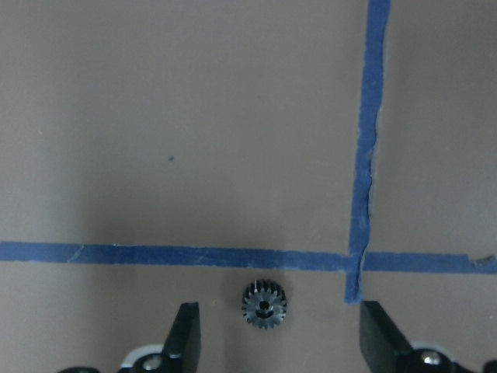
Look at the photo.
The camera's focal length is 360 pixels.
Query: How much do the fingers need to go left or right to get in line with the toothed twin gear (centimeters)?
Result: left 0.5
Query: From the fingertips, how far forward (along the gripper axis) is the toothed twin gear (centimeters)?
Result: 1.5
